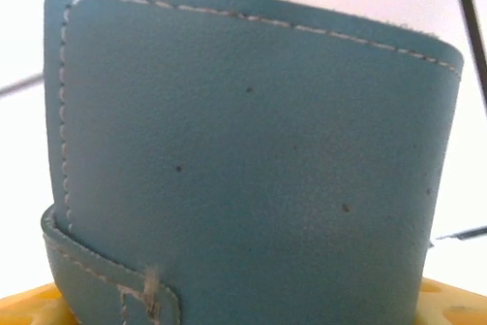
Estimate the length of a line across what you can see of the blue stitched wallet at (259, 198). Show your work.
True size ≈ 6.2 cm
Edges: (50, 169), (431, 223)
Size in pixels = √((431 - 50)² + (223 - 169)²) = 385 px
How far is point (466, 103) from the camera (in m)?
0.126
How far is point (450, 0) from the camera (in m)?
0.122
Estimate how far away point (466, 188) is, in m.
0.130
